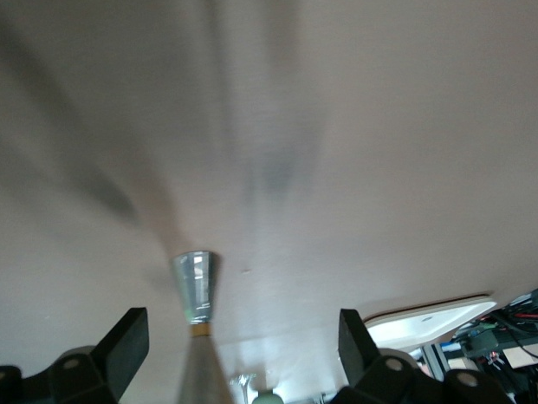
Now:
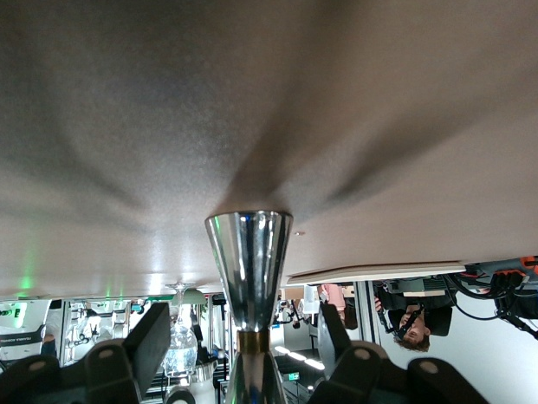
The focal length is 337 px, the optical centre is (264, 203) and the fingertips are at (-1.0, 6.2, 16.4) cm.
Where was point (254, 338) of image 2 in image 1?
[197, 330]
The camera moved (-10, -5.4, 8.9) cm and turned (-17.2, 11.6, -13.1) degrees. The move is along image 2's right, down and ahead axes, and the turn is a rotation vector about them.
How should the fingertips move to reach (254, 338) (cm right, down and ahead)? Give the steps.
Match in image 1: (197, 330)
Lens distortion: small
With the camera's turn undone = (197, 330) rotated by (17.2, -11.6, 13.1) degrees = (112, 202)
Shift in x = 112 − 254 = -142 px
Pixels from centre = 112 − 264 = -152 px
Depth = (focal length × move right − pixels from centre × move ahead) ÷ shift = (337 × (-10) − (-152) × 8.9) ÷ (-142) = (-3370 − (-1352.8)) ÷ (-142) = -2017.2 ÷ (-142) = 14.2 cm
Right of the camera = (x − centre x) × depth ÷ focal length = (254 − 264) × 14.2 ÷ 337 = -0.4 cm
Down from the camera = (y − centre y) × depth ÷ focal length = (338 − 203) × 14.2 ÷ 337 = 5.7 cm
Offset = (right, down, depth) − fingertips = (-0.4, 5.7, 14.2) − (-1.0, 6.2, 16.4) = (0.6, -0.5, -2.2) cm
Is that point where the fingertips would close? yes
